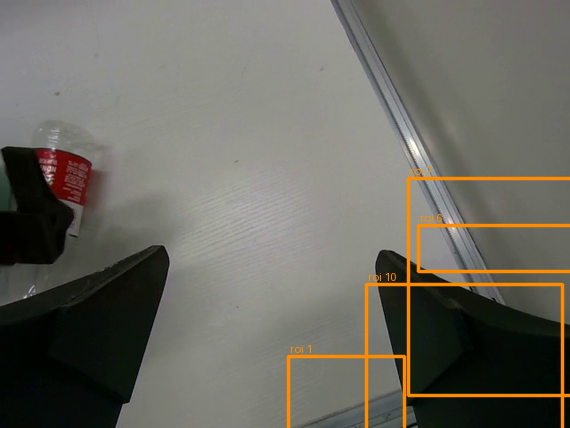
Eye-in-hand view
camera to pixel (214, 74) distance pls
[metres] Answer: Approximately 0.452 m
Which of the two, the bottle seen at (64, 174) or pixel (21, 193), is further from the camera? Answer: The bottle seen at (64, 174)
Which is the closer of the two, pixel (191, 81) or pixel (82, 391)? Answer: Pixel (82, 391)
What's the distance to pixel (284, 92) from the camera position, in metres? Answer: Approximately 0.439 m
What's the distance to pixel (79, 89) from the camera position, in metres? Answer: Approximately 0.461 m
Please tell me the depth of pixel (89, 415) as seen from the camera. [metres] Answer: Approximately 0.094 m
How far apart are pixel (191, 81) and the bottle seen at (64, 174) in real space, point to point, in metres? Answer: Approximately 0.192 m
